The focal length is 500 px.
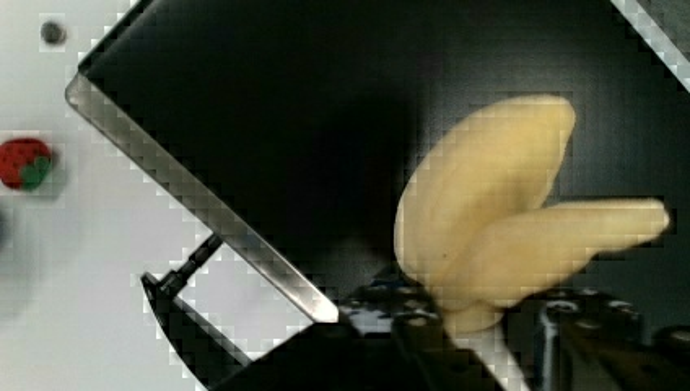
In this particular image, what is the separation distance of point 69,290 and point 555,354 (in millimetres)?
424

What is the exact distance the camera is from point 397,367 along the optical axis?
4.02 inches

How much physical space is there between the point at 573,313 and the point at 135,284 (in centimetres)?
38.8

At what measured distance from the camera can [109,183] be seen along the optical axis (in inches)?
16.70

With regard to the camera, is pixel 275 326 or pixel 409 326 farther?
pixel 275 326

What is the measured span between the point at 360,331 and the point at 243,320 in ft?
1.125

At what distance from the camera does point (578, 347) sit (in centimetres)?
11.6

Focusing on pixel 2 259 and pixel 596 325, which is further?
pixel 2 259

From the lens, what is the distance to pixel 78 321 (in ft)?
1.412

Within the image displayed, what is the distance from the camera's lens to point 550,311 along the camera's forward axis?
0.132m

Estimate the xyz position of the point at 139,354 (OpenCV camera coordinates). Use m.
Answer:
(-0.182, 0.140, 0.429)

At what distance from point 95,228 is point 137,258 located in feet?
0.142

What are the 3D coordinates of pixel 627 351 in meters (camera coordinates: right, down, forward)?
(0.057, 0.034, 0.105)

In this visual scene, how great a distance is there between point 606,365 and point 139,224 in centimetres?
39.8

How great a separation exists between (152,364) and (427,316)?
1.243ft

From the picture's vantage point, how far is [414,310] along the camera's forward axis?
0.408ft

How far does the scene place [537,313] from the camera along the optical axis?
5.35 inches

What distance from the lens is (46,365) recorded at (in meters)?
0.432

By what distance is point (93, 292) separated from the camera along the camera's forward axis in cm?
43.0

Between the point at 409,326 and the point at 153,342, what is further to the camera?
the point at 153,342

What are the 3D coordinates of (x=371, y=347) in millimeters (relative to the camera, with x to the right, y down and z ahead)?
(4, 34, 108)
